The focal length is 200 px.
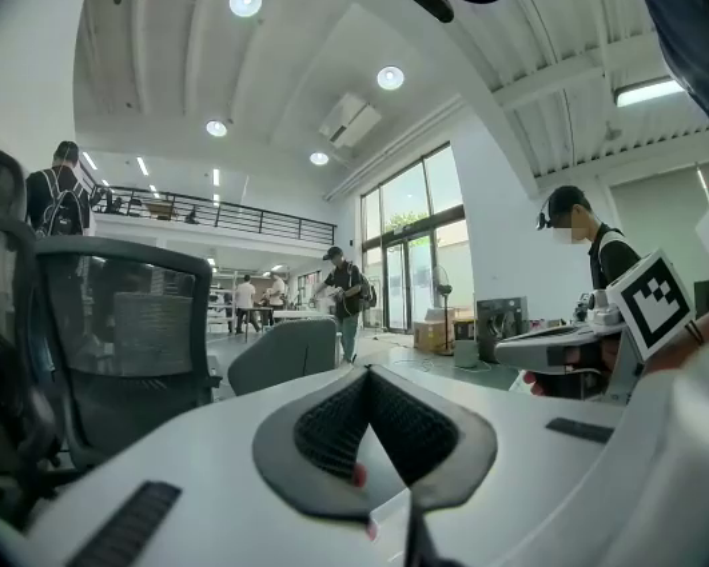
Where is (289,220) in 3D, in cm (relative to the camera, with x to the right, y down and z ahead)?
(-188.4, -178.3, 546.9)

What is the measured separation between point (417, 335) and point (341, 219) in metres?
4.364

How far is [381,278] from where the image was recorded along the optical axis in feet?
17.085

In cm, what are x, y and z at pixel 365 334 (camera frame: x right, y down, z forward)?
(25.1, 121.5, 474.5)

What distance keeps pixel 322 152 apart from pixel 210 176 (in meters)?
2.993

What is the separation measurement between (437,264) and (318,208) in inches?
157.56

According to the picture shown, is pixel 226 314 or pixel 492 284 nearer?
pixel 492 284

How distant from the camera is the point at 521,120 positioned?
1.397 m

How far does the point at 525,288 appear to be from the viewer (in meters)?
2.525

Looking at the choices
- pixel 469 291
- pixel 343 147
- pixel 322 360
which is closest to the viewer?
pixel 322 360

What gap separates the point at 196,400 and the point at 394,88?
4.896m

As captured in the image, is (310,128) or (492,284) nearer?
(492,284)

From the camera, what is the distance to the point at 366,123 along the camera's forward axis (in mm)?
3829

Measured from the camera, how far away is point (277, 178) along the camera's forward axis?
5.012m

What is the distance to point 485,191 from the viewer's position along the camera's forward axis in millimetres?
2967

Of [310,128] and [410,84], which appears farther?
[310,128]

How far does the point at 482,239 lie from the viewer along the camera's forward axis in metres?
3.061

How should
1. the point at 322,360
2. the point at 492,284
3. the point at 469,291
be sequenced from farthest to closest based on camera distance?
the point at 469,291 > the point at 492,284 > the point at 322,360

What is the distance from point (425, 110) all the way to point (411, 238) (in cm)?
296.4

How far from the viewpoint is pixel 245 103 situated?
323.4 centimetres

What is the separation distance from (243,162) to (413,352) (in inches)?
232.29

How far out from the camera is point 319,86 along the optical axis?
10.191 feet

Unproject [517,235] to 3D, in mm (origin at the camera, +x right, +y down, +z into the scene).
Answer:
(2592, -736, 2609)
